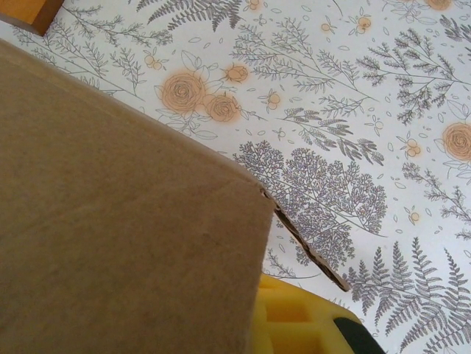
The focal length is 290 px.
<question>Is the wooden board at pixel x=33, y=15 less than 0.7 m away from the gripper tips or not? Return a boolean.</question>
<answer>true</answer>
